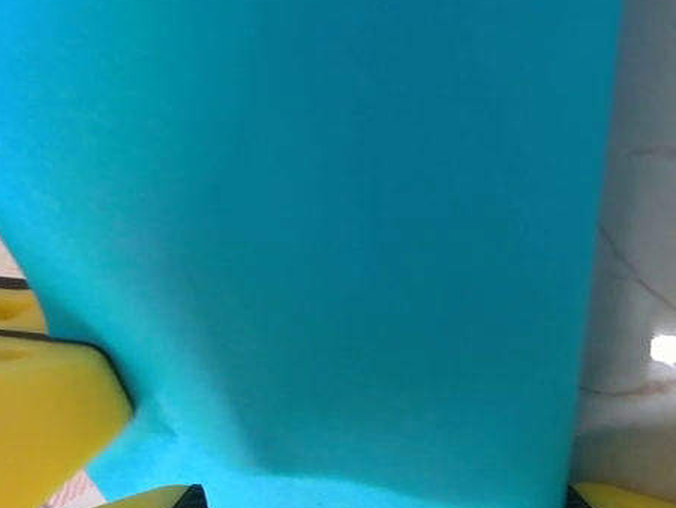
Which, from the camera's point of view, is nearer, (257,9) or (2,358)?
(257,9)

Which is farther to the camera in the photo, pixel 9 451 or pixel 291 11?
pixel 9 451

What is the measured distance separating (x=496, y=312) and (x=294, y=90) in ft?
0.120

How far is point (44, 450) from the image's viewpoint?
9.7 cm

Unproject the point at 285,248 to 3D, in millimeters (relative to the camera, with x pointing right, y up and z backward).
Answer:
(-7, 1, -82)

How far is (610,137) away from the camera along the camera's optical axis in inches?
2.57

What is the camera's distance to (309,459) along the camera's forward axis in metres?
0.099

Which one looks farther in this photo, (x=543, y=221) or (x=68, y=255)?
(x=68, y=255)

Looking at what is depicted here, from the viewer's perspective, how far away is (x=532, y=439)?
7.7 cm

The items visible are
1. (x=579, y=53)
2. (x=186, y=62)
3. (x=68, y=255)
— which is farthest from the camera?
(x=68, y=255)

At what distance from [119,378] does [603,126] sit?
3.65 inches

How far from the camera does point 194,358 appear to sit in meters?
0.099

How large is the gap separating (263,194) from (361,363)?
1.10 inches

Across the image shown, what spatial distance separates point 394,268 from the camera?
0.250 ft

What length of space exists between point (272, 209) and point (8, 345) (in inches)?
2.15

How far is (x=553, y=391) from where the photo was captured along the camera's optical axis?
2.89 inches

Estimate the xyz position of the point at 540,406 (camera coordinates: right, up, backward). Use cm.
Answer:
(2.7, -2.0, -7.5)

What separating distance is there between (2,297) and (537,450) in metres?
0.103

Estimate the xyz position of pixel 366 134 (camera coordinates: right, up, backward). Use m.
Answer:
(0.003, 0.014, -0.071)

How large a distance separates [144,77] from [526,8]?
0.052m

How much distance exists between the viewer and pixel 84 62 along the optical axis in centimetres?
8.7

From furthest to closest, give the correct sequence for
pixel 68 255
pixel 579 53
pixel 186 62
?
pixel 68 255, pixel 186 62, pixel 579 53

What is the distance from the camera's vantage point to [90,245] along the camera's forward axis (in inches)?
3.87
